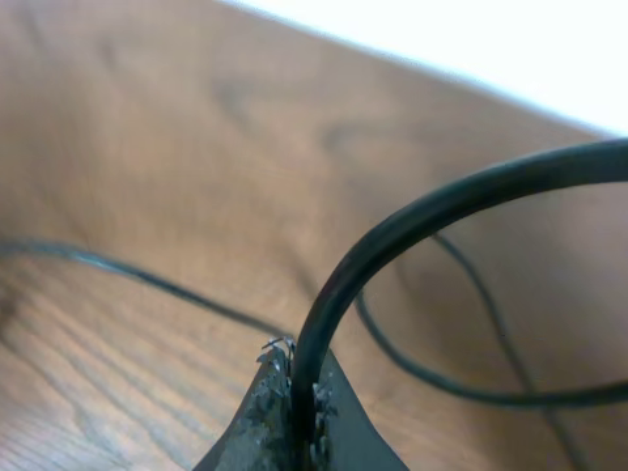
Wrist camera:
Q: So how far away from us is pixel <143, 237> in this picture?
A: 279 millimeters
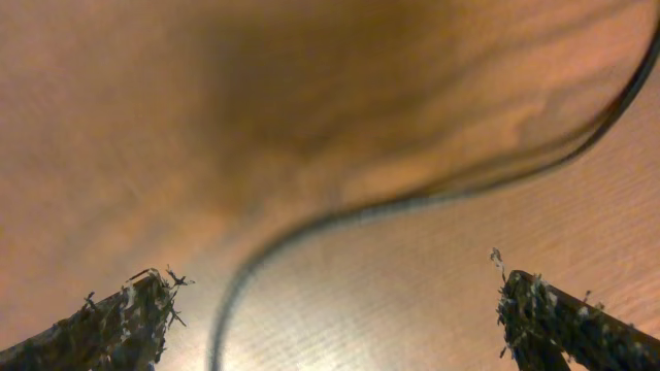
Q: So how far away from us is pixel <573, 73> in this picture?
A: 178 millimeters
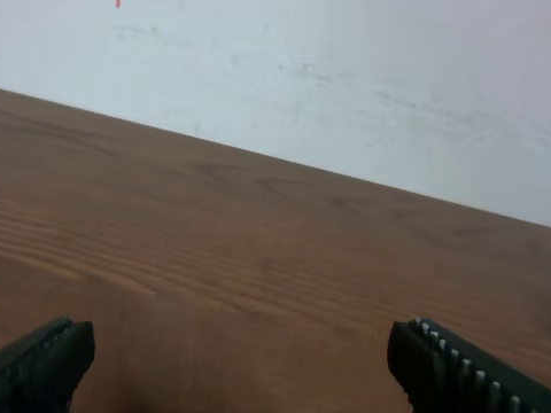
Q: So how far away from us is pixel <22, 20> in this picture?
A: 504 millimeters
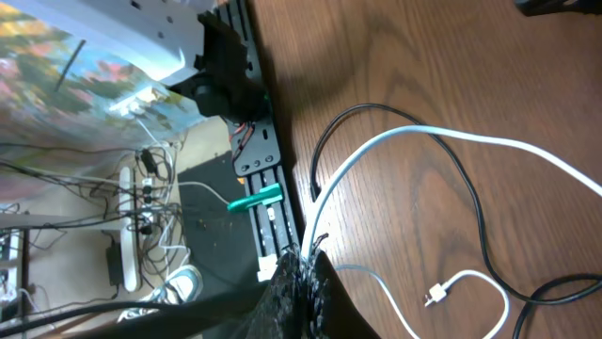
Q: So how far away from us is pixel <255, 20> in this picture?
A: 498 millimeters
